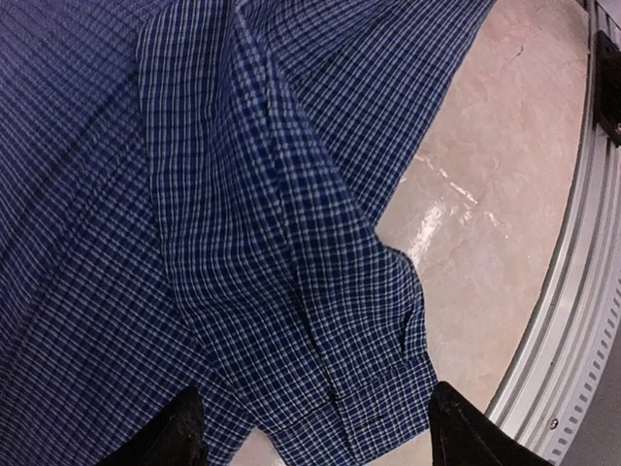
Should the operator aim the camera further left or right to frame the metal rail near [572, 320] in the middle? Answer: right
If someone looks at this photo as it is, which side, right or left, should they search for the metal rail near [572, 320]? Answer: right
